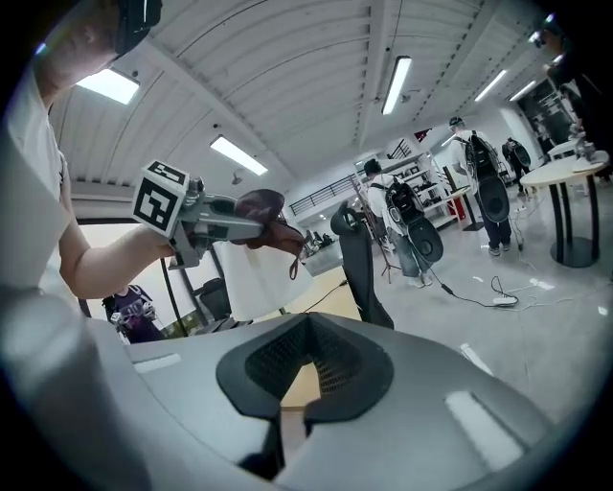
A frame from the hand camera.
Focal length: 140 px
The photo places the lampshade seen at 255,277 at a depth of 10.4 in.
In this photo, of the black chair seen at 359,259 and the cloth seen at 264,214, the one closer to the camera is the cloth.
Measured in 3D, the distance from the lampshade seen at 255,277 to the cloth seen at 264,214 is 4.8 in.
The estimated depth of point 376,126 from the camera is 107.6 in.
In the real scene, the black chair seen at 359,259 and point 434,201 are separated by 149.9 in, point to point.
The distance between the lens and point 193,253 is 7.6 in.
